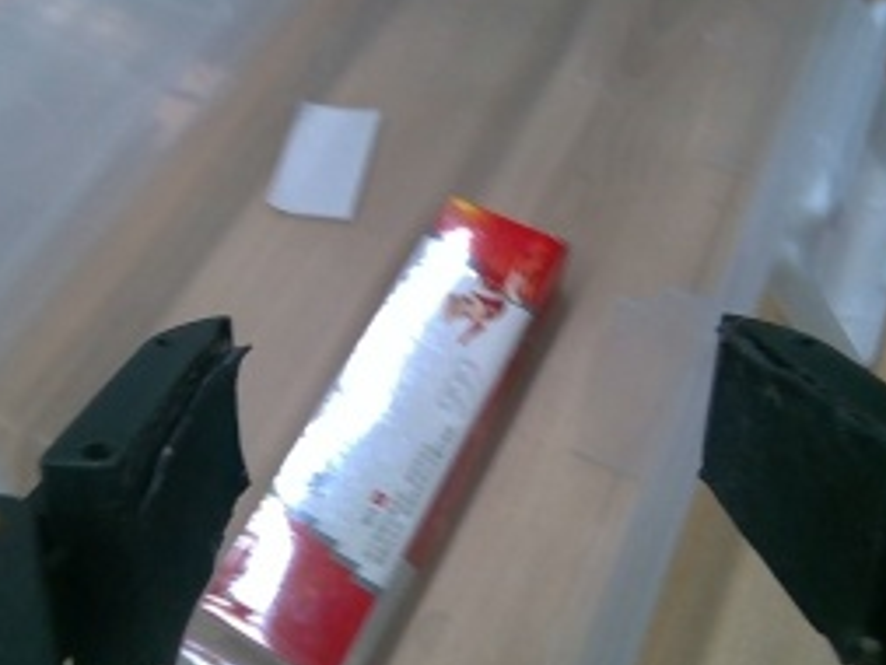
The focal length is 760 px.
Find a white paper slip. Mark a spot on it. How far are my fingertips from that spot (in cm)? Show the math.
Where the fingertips would meet: pixel (457, 376), depth ≈ 11.4 cm
White paper slip: pixel (334, 134), depth ≈ 30.0 cm
Forward = object depth - fingertip depth = 30.0 - 11.4 = 18.6 cm
Right of the fingertips ≈ -3.3 cm
Down from the fingertips ≈ -8.3 cm
Total distance = sqrt(forward^2 + right^2 + down^2) = sqrt(18.6^2 + (-3.3)^2 + (-8.3)^2) = 20.6 cm
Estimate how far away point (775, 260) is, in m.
0.258
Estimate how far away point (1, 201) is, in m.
0.300
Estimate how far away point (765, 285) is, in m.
0.254
